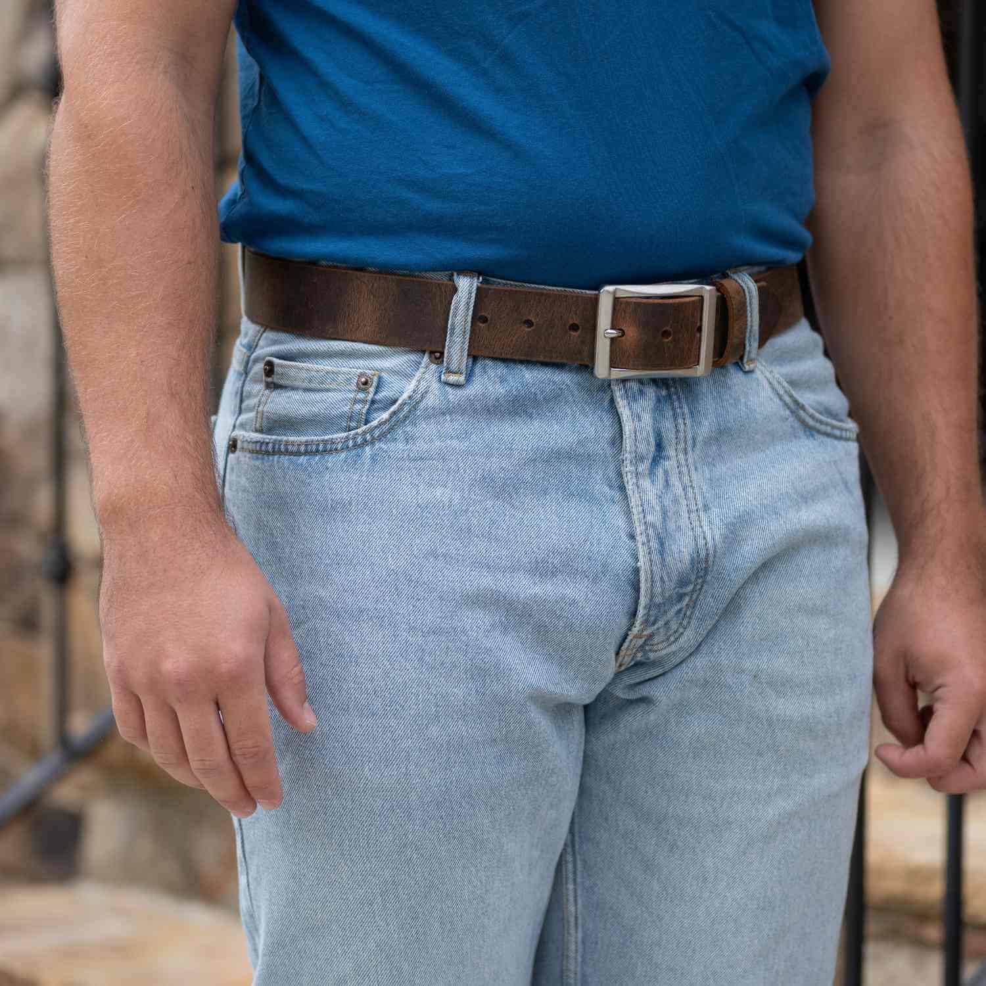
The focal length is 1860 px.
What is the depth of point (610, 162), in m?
0.83
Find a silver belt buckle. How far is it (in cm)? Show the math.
Position in the image: (653, 292)
Edges: (595, 335), (715, 319)
Span in the image = sqrt((715 - 595)^2 + (335 - 319)^2) = 121 px
Actual span: about 5.4 cm
Depth = focal length * actual span / span in the image = 1860 * 5.4 / 121 = 83.0 cm
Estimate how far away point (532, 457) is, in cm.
82.2
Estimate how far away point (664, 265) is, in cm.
85.3
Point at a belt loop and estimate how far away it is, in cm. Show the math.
Position in the image: (459, 327)
Edges: (453, 382), (467, 270)
Span in the image = sqrt((467 - 453)^2 + (382 - 270)^2) = 113 px
Actual span: about 5.0 cm
Depth = focal length * actual span / span in the image = 1860 * 5.0 / 113 = 82.3 cm
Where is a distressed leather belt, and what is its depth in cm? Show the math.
Position in the image: (526, 315)
Edges: (246, 299), (787, 327)
Span in the image = sqrt((787 - 246)^2 + (327 - 299)^2) = 542 px
Actual span: about 24.2 cm
Depth = focal length * actual span / span in the image = 1860 * 24.2 / 542 = 83.0 cm
